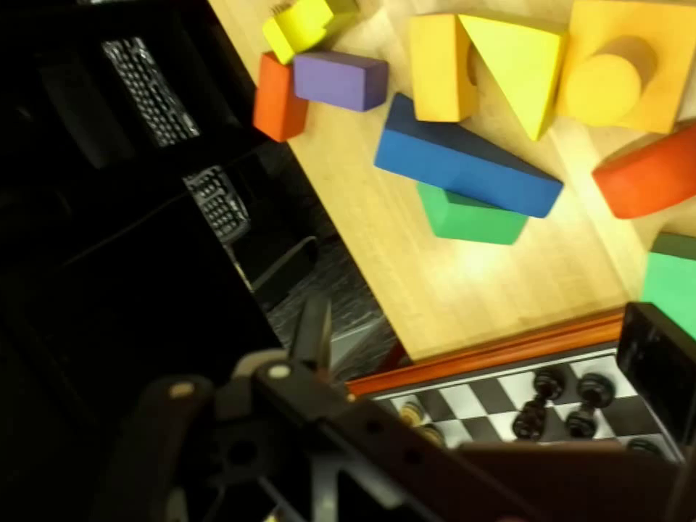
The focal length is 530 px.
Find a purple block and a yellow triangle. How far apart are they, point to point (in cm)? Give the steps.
Purple block: at (341, 78), depth ≈ 44.9 cm
Yellow triangle: at (521, 48), depth ≈ 35.5 cm
Difference in the image plane ≈ 12.8 cm
Depth difference = 44.9 - 35.5 = 9.4 cm
Straight-line distance = sqrt(difference in the image plane^2 + depth difference^2) = sqrt(12.8^2 + 9.4^2) = 15.9 cm
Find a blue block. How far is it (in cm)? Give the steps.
Position in the image: (434, 153)
Opposite edges: (384, 127), (545, 215)
Size in the image = sqrt((545 - 384)^2 + (215 - 127)^2) = 183 px
Actual size ≈ 15.0 cm
Depth = focal length * actual size / size in the image = 530 * 15.0 / 183 = 43.4 cm
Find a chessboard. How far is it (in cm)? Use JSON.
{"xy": [470, 403], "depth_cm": 57.2}
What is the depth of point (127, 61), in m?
1.004
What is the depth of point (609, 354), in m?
0.447
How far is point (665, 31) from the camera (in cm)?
31.8
